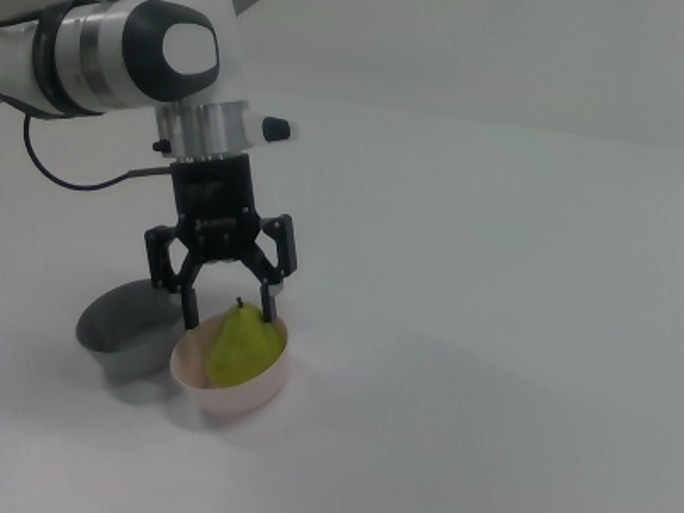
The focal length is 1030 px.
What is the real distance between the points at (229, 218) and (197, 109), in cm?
11.4
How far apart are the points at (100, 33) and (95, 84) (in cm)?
4.5
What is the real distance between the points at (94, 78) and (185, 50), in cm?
8.1
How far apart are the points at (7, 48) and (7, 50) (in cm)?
0.1
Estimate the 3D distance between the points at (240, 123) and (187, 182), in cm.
7.5
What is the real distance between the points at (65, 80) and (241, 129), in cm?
16.9
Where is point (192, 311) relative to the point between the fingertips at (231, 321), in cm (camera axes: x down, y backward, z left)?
-1.0, 0.0, 3.9
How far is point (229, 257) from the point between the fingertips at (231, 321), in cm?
7.0
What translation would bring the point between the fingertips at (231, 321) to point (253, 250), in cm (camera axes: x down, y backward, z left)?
-7.2, 0.0, -2.2
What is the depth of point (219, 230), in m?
1.012
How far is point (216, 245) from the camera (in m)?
1.015
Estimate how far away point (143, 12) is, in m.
0.881
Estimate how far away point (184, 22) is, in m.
0.904
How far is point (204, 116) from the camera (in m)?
0.968
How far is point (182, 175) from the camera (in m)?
0.984
